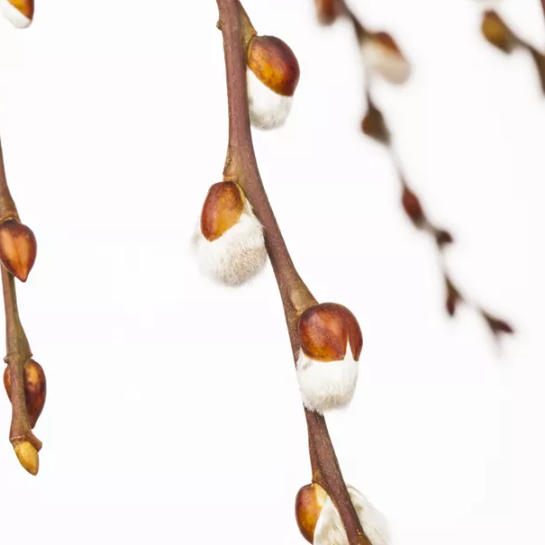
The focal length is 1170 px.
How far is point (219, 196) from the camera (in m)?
0.138
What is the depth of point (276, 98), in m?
0.144
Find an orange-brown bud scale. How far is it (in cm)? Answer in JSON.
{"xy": [30, 389], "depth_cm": 15.7}
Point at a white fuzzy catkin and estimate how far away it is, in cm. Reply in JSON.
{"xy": [232, 250], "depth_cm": 13.8}
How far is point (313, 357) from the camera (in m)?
0.130
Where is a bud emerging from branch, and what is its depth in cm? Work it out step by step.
Pixel: (328, 357)
Endpoints: (323, 412), (331, 303)
Size in the image = √((331 - 323)² + (412 - 303)²) = 109 px
Real size ≈ 1.2 cm
Distance from the camera = focal length · real size / size in the image = 1170 · 1.2 / 109 = 12.9 cm
